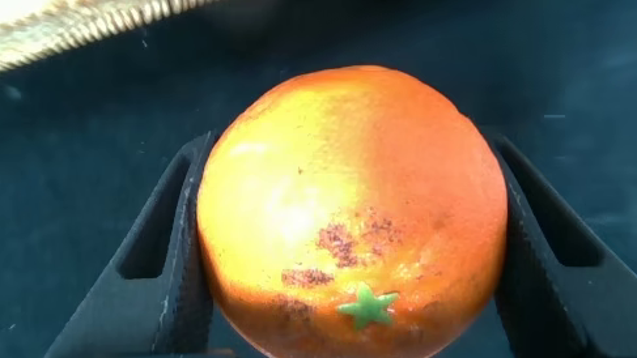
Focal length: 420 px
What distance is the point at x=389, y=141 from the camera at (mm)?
80 millimeters

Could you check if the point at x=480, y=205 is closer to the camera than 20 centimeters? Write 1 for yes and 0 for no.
1

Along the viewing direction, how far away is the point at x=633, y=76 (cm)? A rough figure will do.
15 centimeters

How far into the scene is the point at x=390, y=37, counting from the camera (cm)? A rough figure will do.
14 centimeters

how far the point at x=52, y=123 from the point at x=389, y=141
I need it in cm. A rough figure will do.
12 centimeters

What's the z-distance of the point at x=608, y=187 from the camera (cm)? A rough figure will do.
17 centimeters

